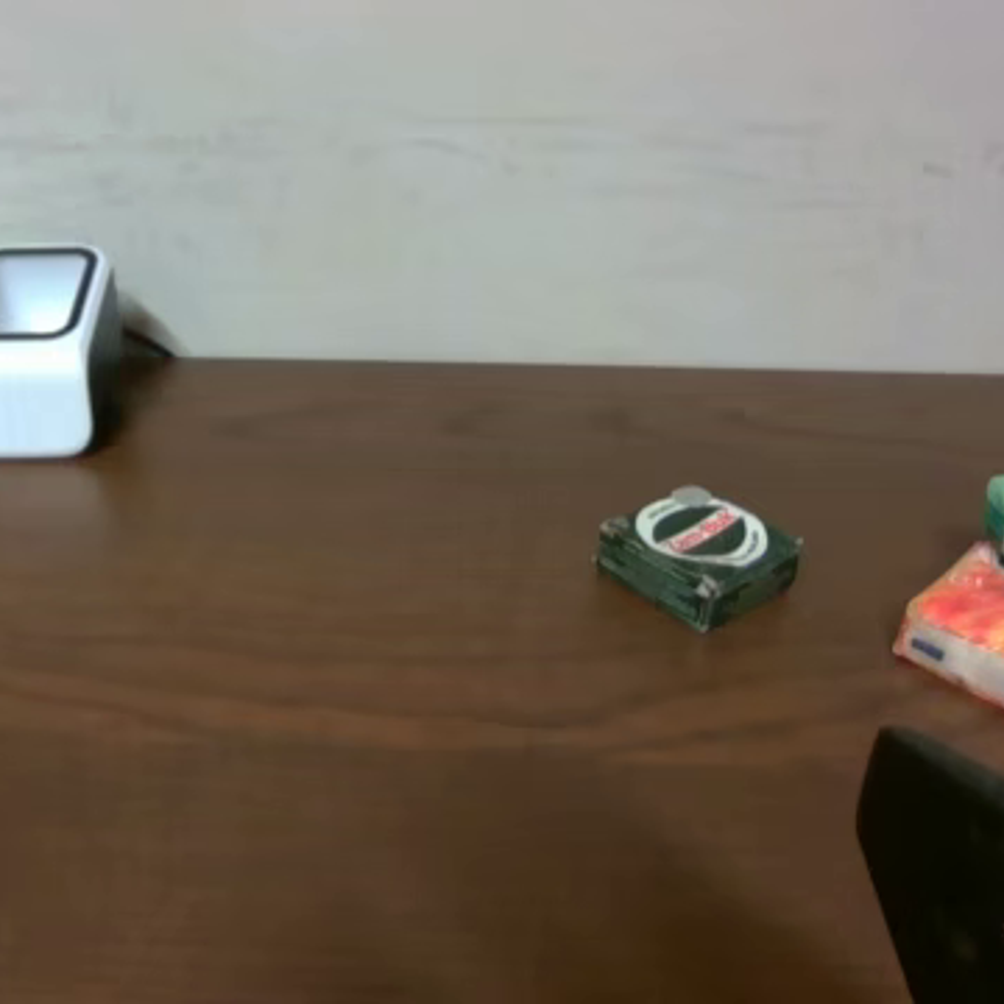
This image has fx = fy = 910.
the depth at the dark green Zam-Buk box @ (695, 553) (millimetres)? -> 384 mm
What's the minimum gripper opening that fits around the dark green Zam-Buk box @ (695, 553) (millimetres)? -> 71 mm
